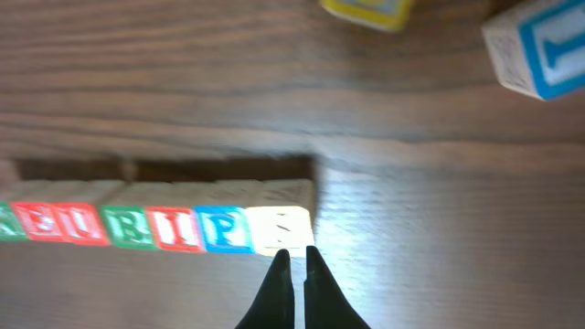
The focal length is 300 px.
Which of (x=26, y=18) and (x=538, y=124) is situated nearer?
(x=538, y=124)

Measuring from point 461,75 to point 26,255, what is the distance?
0.346 metres

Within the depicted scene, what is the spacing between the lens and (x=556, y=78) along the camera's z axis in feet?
0.338

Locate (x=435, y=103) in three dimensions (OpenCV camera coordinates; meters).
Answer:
(0.071, -0.029, 0.143)

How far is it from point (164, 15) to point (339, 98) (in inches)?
3.90

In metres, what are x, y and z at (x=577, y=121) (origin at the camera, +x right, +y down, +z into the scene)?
(0.132, -0.019, 0.135)

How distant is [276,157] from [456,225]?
0.109 metres

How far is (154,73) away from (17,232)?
0.144 meters

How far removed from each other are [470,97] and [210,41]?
0.427 feet

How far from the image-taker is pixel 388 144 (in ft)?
0.510

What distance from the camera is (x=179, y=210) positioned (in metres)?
0.159

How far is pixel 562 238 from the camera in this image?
15.7cm

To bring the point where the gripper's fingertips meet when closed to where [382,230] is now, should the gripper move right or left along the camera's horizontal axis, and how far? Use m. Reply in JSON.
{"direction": "right", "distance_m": 0.056}

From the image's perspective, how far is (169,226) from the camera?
165 mm

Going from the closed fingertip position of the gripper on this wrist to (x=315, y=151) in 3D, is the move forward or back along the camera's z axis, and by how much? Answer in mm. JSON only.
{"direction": "forward", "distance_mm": 70}

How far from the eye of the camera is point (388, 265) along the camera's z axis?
0.185 meters

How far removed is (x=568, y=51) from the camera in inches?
3.92

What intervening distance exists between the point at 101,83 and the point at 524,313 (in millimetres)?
290

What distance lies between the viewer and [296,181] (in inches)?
6.74

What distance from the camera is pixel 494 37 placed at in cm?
12.0

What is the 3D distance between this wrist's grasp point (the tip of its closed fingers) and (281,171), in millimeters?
84

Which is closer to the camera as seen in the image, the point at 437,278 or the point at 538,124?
the point at 538,124

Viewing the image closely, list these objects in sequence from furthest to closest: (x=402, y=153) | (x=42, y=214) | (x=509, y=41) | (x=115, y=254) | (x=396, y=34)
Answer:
(x=115, y=254), (x=42, y=214), (x=402, y=153), (x=396, y=34), (x=509, y=41)

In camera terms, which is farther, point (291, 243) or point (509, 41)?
point (291, 243)

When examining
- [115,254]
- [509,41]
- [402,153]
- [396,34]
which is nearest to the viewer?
[509,41]

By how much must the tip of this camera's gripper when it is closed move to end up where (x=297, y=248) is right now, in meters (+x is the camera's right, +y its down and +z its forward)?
(0.005, 0.011, 0.064)

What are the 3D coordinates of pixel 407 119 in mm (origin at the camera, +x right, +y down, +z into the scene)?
(59, -22, 148)
